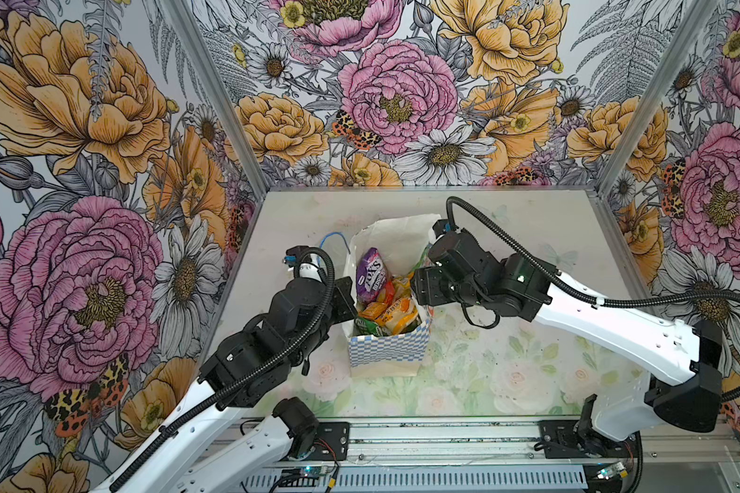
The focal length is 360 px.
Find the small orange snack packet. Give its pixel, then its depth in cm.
(373, 311), 80.5 cm
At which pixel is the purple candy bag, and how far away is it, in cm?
(372, 277), 88.1 cm
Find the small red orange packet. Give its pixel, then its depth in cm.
(389, 292), 83.2 cm
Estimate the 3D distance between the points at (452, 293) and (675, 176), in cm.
75.2
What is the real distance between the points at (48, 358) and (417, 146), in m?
0.928
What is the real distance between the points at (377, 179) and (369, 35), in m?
0.482
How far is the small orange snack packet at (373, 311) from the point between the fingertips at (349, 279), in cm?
15.3
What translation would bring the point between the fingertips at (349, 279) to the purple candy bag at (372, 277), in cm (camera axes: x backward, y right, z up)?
-19.4, 1.9, -2.6
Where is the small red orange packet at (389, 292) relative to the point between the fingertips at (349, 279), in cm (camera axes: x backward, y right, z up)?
-14.5, 6.7, -5.4
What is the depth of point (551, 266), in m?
0.488
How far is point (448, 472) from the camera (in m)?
0.722
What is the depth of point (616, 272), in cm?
103.3
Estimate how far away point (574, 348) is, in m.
0.899
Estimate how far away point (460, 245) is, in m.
0.498
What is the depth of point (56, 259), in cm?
55.2
